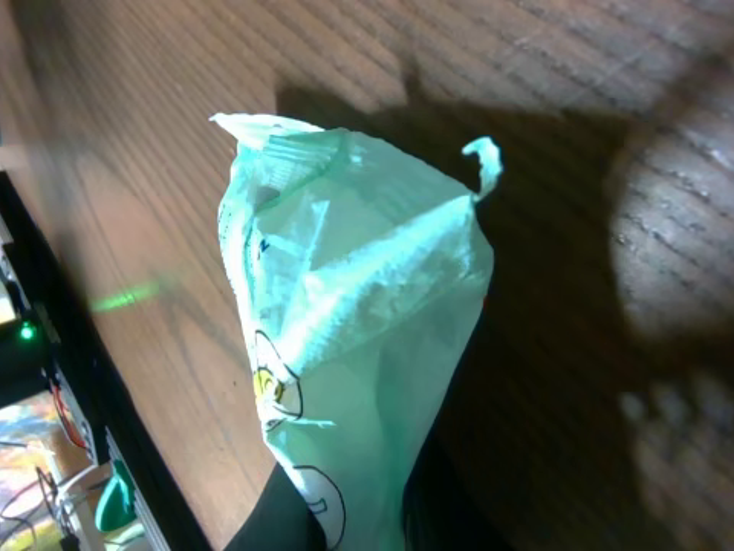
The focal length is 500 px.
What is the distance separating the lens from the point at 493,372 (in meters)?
0.09

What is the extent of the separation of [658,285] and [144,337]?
247 millimetres

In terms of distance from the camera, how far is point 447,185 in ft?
0.25

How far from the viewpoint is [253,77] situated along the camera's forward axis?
0.365 ft

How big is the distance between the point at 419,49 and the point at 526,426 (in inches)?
2.49

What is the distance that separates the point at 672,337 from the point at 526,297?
20 mm

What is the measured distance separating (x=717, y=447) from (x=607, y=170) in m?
0.04

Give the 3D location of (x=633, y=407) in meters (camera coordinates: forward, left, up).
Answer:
(0.069, -0.037, -0.018)

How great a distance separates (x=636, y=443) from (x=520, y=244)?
0.105 feet

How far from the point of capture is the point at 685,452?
0.07 m

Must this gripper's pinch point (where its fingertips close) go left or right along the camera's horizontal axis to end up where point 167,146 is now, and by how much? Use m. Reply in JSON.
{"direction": "left", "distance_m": 0.062}

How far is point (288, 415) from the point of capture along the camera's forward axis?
0.07 metres

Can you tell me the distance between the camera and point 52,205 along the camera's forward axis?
12.92 inches

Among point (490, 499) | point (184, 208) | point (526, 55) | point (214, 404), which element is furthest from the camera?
point (214, 404)

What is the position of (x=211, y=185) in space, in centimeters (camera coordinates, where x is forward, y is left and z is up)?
(14.4, 4.6, 2.6)

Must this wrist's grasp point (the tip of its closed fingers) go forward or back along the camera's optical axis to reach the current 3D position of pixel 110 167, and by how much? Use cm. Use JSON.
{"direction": "forward", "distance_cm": 11.5}

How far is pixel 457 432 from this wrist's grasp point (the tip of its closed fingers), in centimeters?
2.2

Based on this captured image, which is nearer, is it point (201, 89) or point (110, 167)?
point (201, 89)

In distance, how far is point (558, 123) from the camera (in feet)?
0.21

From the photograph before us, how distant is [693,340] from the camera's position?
2.39 inches

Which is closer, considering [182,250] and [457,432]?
[457,432]

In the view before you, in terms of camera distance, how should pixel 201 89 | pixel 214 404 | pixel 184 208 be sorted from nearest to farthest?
1. pixel 201 89
2. pixel 184 208
3. pixel 214 404

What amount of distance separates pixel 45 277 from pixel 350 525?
1.391 ft

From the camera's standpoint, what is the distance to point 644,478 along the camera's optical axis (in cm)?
7.1

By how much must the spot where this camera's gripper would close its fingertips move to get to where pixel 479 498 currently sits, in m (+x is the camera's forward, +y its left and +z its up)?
(0.003, -0.026, -0.010)

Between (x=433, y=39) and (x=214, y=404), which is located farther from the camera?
(x=214, y=404)

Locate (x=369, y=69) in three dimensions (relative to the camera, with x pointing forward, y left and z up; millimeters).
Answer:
(85, 0, 35)
